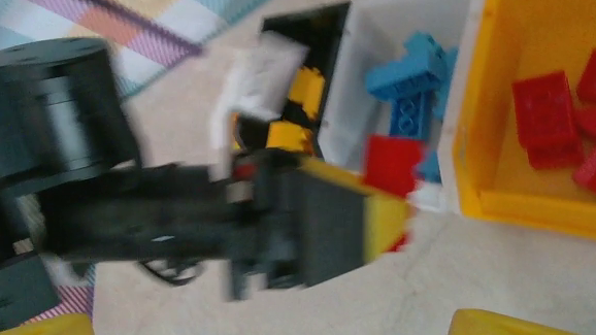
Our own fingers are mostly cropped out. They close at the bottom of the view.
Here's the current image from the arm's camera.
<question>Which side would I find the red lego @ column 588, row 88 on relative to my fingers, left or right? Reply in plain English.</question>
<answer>Right for the red lego @ column 588, row 88.</answer>
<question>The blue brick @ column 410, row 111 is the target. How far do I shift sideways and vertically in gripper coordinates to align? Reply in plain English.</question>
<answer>The gripper should go 5.3 inches right and 1.5 inches down.</answer>
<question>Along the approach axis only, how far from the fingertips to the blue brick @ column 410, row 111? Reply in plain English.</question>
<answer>Close to 11.9 inches.</answer>
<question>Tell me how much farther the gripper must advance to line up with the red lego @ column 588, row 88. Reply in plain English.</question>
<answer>Around 8.6 inches forward.</answer>
